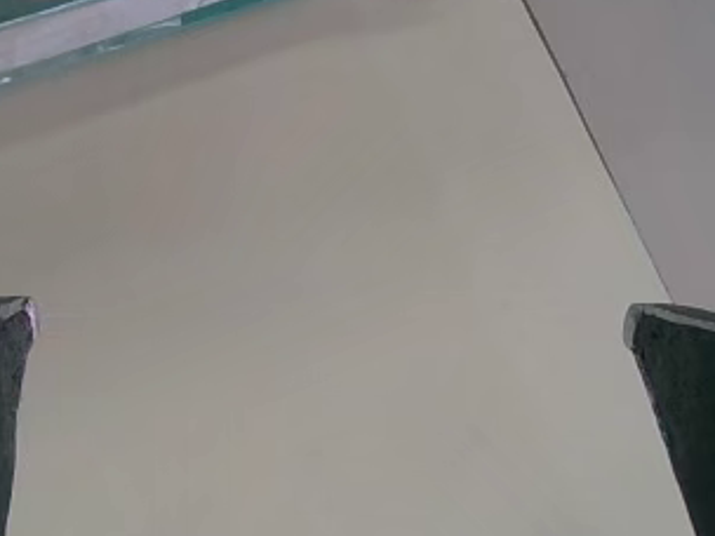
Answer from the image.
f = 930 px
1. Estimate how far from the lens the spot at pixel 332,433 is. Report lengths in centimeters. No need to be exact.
21
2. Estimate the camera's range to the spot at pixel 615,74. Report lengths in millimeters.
284
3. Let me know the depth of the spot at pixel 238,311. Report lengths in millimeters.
210
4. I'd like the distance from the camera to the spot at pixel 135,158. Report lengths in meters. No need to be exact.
0.21
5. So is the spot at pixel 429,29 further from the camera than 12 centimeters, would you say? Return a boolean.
True
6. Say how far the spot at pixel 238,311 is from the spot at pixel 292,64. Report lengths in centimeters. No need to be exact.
7
